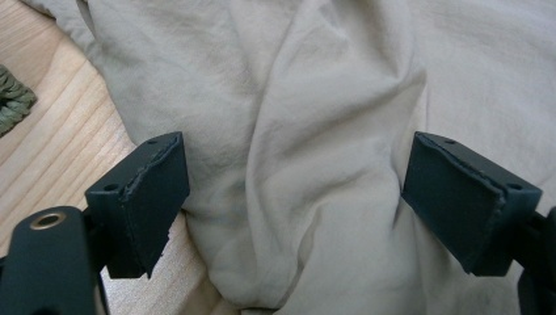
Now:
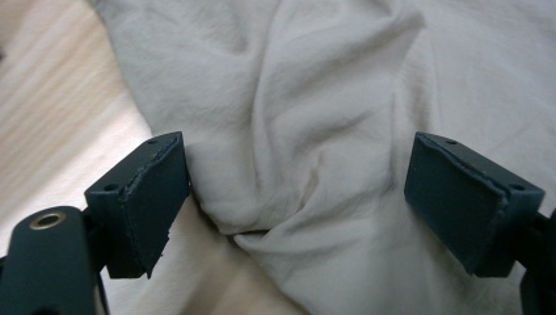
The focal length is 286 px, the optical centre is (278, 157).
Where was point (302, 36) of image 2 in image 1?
[351, 69]
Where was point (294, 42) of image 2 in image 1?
[345, 77]
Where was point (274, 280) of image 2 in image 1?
out of view
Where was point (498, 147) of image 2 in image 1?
out of view
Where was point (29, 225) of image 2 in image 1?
on the gripper
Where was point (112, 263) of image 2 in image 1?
on the gripper
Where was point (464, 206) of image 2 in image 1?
on the gripper
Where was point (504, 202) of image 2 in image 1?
on the gripper
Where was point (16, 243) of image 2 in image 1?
on the gripper
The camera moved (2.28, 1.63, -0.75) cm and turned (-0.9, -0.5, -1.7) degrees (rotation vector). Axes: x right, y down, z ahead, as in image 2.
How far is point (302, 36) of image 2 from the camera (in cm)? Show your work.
Match in image 1: (351, 69)
Lens distortion: small
Corrected for the turn = (351, 69) rotated by (0.9, 0.5, 1.7) degrees = (357, 66)
Shift in x = 357 - 302 = 55 px
Pixels from centre = 357 - 278 = 79 px
Depth = (focal length * move right - pixels from centre * move ahead) / shift = (286 * 2.28 - 79 * (-0.75)) / 55 = (652.08 - (-59.25)) / 55 = 711.33 / 55 = 12.9 cm
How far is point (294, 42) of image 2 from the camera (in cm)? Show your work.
Match in image 1: (345, 77)
Lens distortion: small
Corrected for the turn = (345, 77) rotated by (0.9, 0.5, 1.7) degrees = (350, 74)
Shift in x = 350 - 294 = 56 px
Pixels from centre = 350 - 278 = 72 px
Depth = (focal length * move right - pixels from centre * move ahead) / shift = (286 * 2.28 - 72 * (-0.75)) / 56 = (652.08 - (-54)) / 56 = 706.08 / 56 = 12.6 cm
